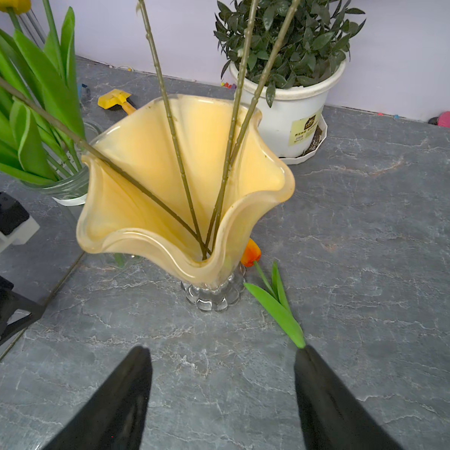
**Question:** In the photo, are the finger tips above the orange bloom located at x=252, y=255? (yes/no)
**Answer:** No.

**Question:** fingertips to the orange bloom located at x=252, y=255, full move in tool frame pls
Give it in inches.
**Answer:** right: 1.7, down: 4.3 and forward: 9.0

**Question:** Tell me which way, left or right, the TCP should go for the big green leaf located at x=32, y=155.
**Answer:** left

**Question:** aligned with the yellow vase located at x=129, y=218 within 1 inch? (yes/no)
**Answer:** No.

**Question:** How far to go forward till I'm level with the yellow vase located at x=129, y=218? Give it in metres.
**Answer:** 0.100

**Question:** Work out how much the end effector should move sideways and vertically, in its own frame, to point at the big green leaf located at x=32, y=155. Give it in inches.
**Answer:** left: 6.6 and up: 1.4

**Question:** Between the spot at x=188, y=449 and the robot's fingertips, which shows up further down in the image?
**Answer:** The spot at x=188, y=449.

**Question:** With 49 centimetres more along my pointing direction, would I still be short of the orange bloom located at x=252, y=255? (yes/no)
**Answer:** No.

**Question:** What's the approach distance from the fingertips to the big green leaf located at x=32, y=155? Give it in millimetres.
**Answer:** 157

